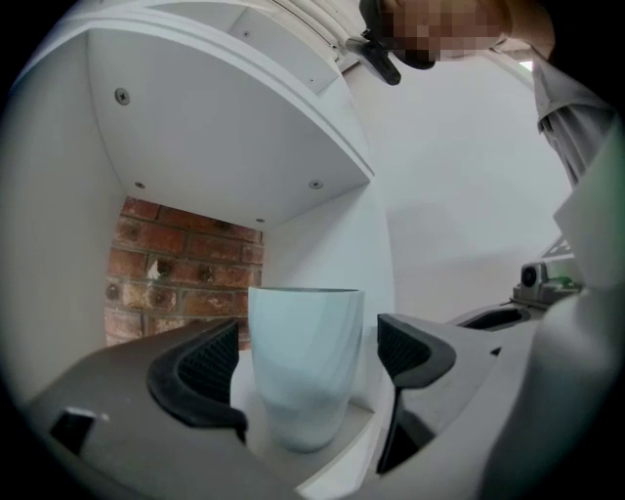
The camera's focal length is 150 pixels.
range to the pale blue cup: 6.3 cm
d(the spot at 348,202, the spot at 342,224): 2.4 cm
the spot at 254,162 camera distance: 11.3 cm
